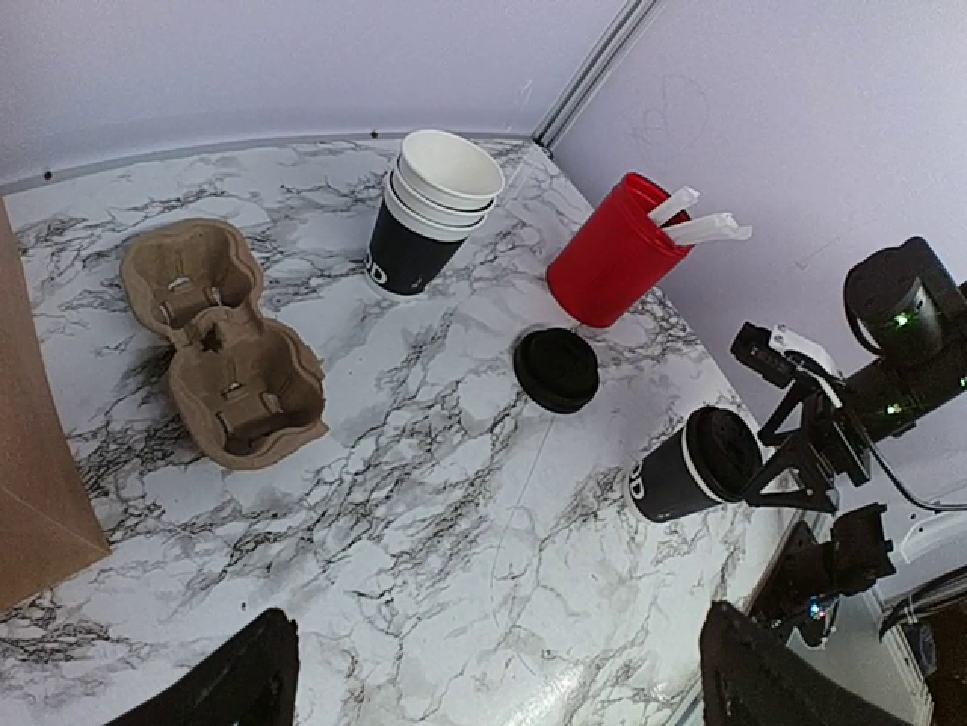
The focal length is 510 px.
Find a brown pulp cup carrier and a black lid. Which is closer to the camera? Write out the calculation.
Brown pulp cup carrier: pixel (244, 374), depth ≈ 34.7 cm
Black lid: pixel (555, 366), depth ≈ 48.1 cm
Compare the depths: 34.7 < 48.1
Closer: brown pulp cup carrier
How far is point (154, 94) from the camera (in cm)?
37.8
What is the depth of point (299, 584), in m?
0.300
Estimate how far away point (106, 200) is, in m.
0.364
